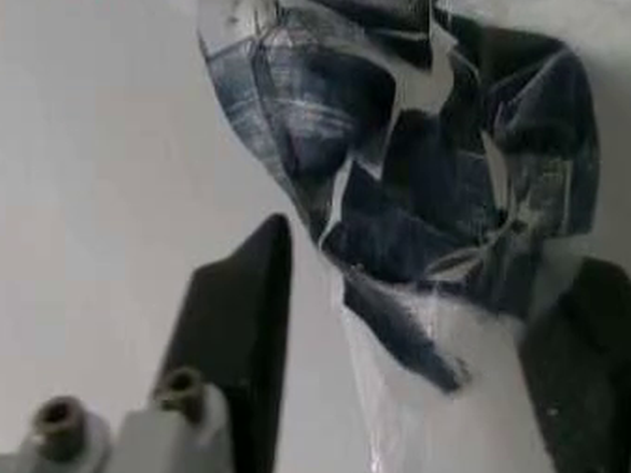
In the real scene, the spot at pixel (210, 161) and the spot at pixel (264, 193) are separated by 2 cm, point to point.
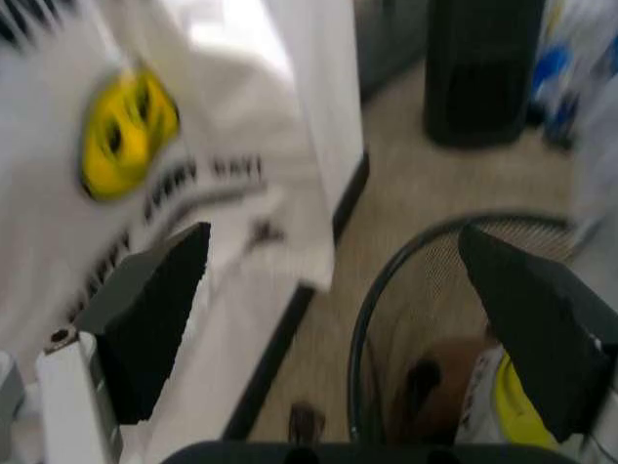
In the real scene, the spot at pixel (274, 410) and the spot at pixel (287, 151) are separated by 32 cm, point to point.
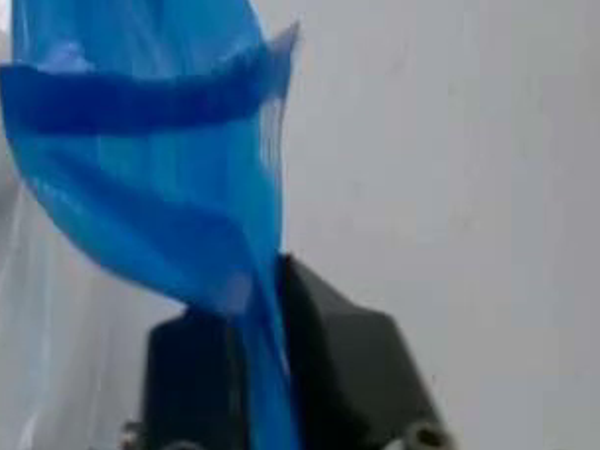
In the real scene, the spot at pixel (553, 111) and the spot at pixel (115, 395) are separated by 19 cm, point to point.
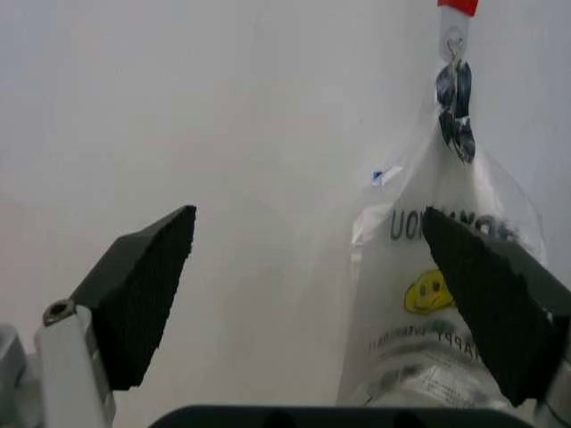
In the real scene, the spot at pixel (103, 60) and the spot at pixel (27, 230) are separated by 21 cm, point to point.
